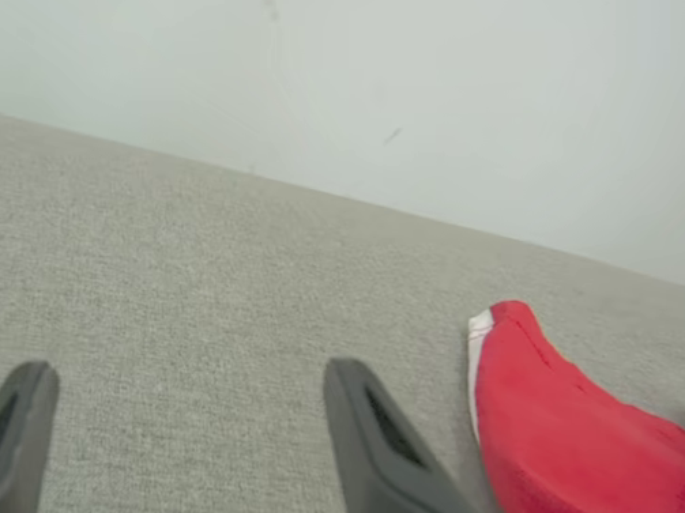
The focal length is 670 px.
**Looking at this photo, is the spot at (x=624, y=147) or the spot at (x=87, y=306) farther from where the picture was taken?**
It would be the spot at (x=624, y=147).

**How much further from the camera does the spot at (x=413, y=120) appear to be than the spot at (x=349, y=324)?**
The spot at (x=413, y=120) sits 37.9 centimeters further back.

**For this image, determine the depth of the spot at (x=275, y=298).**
29.1 centimeters or so.

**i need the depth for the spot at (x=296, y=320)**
I'd say 28.4 centimeters.

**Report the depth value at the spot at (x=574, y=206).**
77.9 centimeters.

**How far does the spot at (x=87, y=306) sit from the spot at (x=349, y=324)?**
About 11.4 centimeters.

